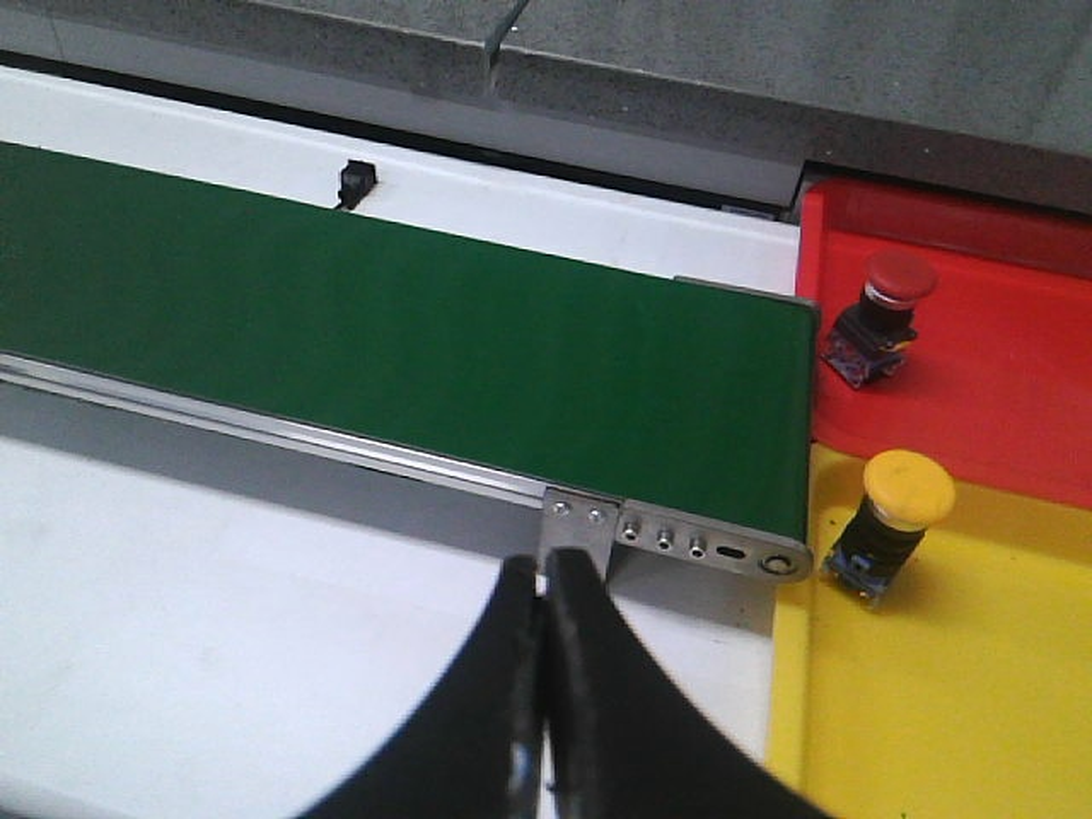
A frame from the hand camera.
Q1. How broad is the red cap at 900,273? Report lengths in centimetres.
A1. 3.6

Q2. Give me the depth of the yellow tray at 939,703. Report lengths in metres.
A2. 0.369

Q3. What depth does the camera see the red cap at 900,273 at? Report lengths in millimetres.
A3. 450

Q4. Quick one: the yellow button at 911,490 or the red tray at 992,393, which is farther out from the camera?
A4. red tray

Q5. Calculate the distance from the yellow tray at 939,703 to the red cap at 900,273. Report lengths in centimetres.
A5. 21.5

